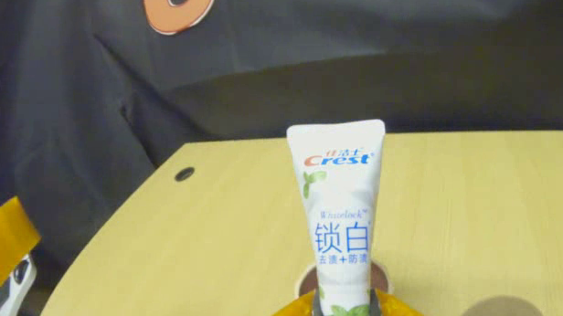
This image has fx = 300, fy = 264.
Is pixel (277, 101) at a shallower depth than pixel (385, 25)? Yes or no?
No
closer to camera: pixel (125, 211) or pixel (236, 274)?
Pixel (236, 274)
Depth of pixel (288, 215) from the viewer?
Roughly 46.8cm
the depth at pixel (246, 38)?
Roughly 66.4cm
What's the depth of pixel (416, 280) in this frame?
Roughly 28.6cm
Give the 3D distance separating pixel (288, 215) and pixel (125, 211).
Roughly 46.5cm
